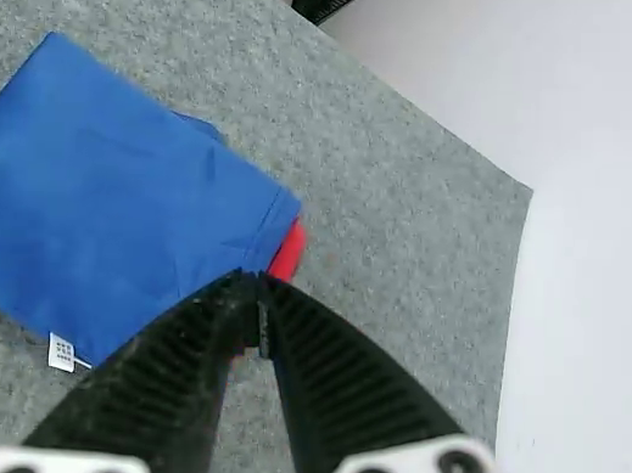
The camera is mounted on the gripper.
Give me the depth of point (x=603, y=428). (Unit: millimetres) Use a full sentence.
Point (x=603, y=428) has a depth from the camera of 460 mm.
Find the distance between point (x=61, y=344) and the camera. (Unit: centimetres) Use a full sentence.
Seen from the camera, point (x=61, y=344) lies at a depth of 27.7 cm.
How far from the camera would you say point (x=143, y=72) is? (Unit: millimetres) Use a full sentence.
The distance between the lens and point (x=143, y=72) is 361 mm.
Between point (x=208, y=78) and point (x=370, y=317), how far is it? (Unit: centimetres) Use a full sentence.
The distance from point (x=370, y=317) to point (x=208, y=78) is 22.2 cm.
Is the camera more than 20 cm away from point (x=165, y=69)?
yes
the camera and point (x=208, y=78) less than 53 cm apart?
yes
